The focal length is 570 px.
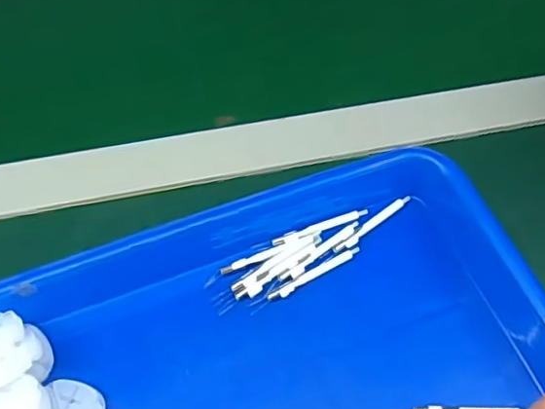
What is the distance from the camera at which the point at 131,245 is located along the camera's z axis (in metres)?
0.326

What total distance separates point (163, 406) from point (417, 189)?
189 mm

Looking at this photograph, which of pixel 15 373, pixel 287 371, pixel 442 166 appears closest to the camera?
pixel 15 373

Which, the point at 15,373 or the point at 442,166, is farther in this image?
the point at 442,166

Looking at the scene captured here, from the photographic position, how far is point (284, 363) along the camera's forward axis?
0.294 metres

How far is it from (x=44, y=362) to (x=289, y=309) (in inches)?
5.02

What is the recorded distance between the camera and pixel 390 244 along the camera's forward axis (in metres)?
0.329

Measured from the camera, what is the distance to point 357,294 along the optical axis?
313 millimetres

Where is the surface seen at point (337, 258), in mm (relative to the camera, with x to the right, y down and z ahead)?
(37, 32, 325)

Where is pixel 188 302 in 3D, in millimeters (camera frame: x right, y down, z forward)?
(-45, 54, 311)

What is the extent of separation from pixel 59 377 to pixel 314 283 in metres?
0.140

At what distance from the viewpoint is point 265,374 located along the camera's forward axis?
292 millimetres

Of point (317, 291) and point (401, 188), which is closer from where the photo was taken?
point (317, 291)

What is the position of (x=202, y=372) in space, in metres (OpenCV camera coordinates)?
(-0.036, 0.087, 0.292)

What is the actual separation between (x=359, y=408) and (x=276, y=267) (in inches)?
3.46

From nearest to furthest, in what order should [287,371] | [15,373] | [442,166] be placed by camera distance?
1. [15,373]
2. [287,371]
3. [442,166]

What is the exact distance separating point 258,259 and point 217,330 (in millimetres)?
46

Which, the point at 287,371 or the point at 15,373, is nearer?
the point at 15,373

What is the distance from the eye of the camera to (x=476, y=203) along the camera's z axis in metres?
0.323

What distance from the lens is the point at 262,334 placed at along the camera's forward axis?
11.88 inches

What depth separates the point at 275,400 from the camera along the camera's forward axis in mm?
285

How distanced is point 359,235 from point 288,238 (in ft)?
0.137

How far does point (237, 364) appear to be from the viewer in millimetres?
294
